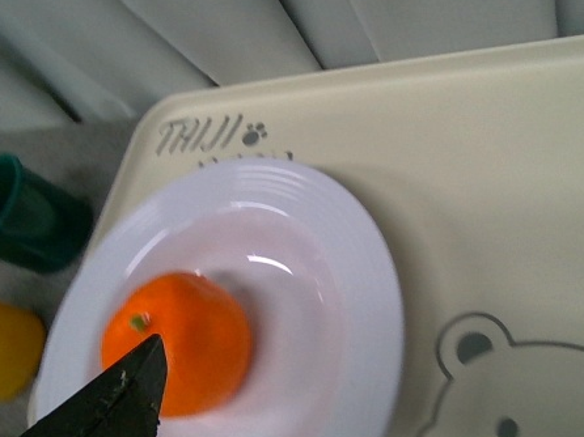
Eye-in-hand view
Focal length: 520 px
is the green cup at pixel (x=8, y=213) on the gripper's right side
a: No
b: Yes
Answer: a: No
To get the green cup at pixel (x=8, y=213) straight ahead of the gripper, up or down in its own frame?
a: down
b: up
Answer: a: down
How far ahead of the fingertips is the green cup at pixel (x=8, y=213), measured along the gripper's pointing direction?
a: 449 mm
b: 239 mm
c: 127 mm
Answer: b: 239 mm
